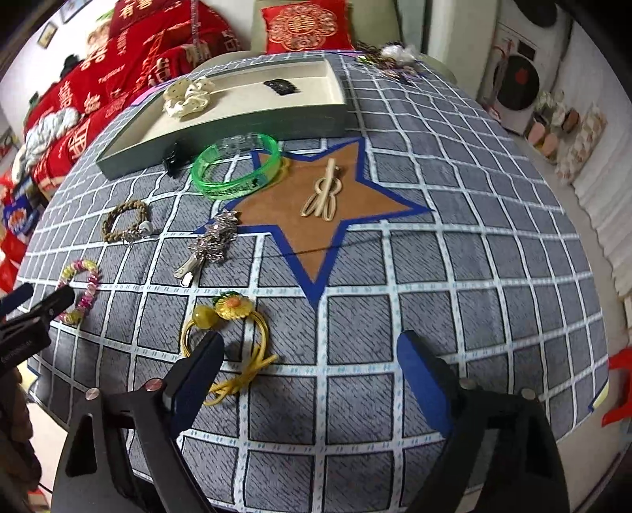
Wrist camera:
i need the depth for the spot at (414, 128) 20.9 centimetres.
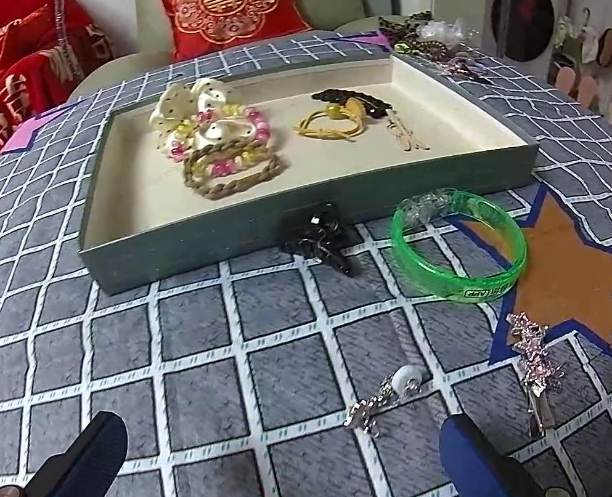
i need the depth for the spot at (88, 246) 18.0 centimetres.
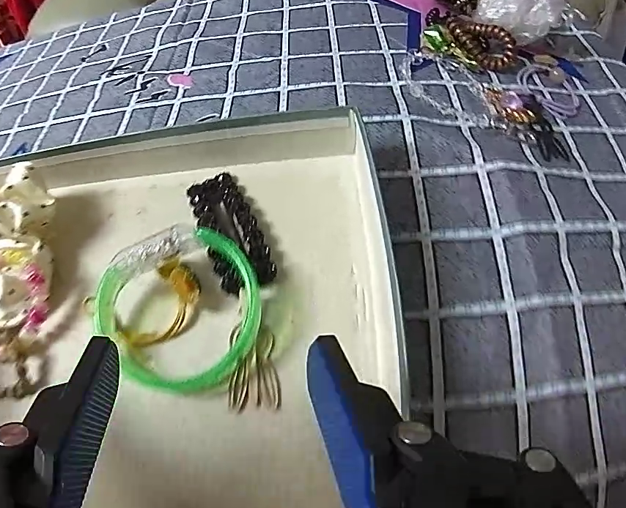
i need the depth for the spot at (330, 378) 10.1 centimetres.
